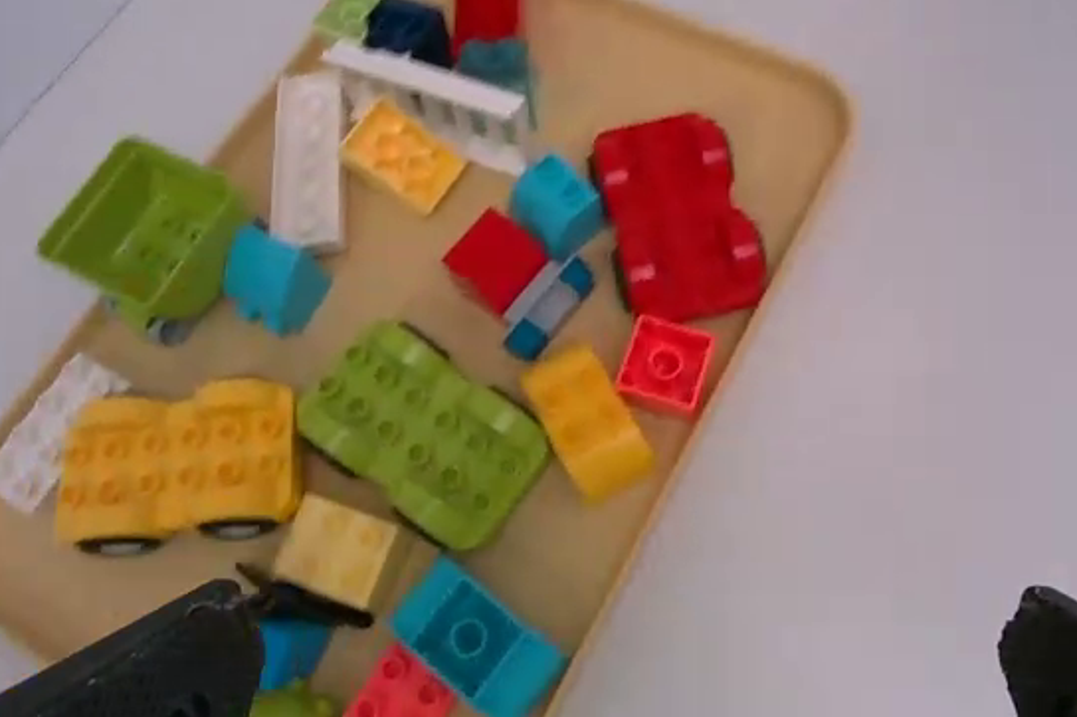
Prompt: If you index the photo as a matrix with rows counted from the top, does the white block near x=305, y=212 sit in a later row than the yellow block near x=596, y=438?
Response: no

Prompt: If the arm adds an item to the right end of the row formed by the yellow block near x=596, y=438 and the white block near x=305, y=212, which one does it go next to, the yellow block near x=596, y=438 or the white block near x=305, y=212?
Response: the yellow block

Prompt: Should I tell a person facing the camera to turn to their right from the white block near x=305, y=212 to find the yellow block near x=596, y=438?
Response: no

